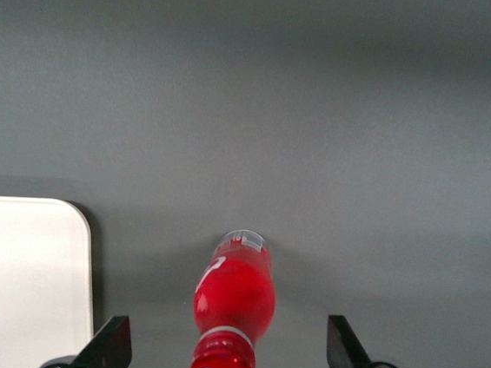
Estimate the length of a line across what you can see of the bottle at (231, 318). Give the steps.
True span: about 4.4 cm
Edge pixels: (195, 316), (270, 322)
Span in the image = sqrt((270 - 195)^2 + (322 - 316)^2) = 75 px
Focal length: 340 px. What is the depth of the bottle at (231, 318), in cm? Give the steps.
Distance from the camera = focal length * true span / span in the image = 340 * 4.4 / 75 = 19.9 cm
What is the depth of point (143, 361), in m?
0.334
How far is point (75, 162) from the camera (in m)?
0.309
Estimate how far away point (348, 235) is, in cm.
31.6
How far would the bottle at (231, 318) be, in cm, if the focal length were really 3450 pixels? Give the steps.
Distance from the camera = focal length * true span / span in the image = 3450 * 4.4 / 75 = 202.4 cm
